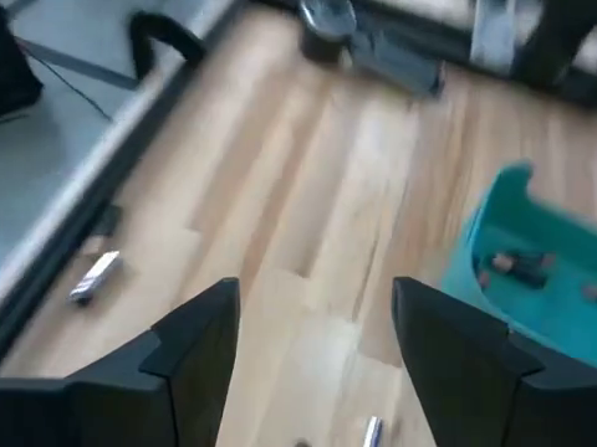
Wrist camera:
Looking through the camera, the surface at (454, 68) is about 20.1 inches away.
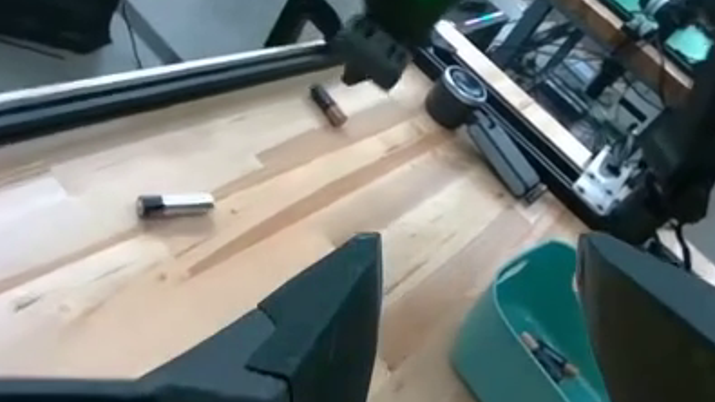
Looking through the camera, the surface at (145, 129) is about 18.6 inches away.
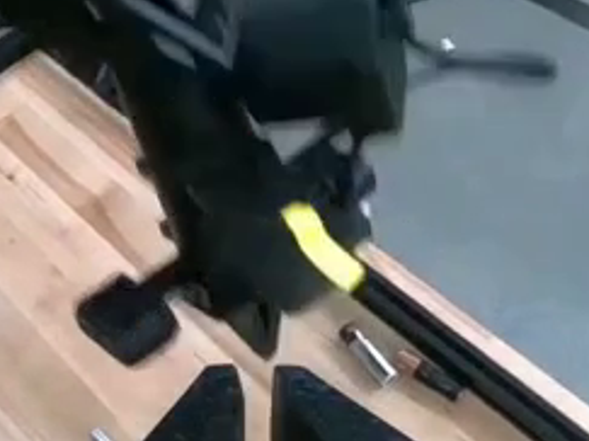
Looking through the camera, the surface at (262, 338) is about 18.4 inches away.
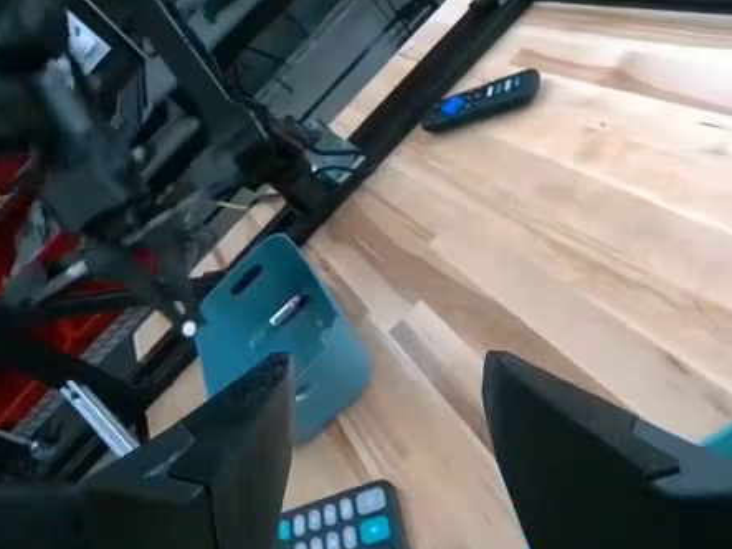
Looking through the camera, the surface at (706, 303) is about 14.2 inches away.
